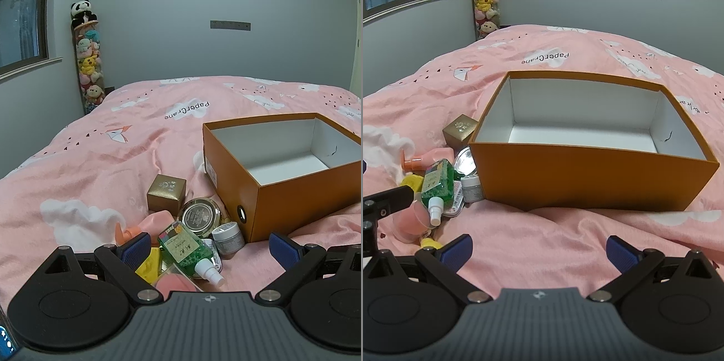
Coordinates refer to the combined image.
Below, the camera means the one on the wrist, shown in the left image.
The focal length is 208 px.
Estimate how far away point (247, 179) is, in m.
0.25
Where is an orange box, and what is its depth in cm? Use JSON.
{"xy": [306, 194], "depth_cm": 26.2}
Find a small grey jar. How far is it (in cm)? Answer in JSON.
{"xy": [228, 238], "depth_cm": 27.4}
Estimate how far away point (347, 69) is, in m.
1.91
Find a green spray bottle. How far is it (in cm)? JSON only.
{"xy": [185, 248], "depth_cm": 25.8}
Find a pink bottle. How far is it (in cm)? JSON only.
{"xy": [151, 222], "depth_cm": 31.0}
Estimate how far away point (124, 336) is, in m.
0.04
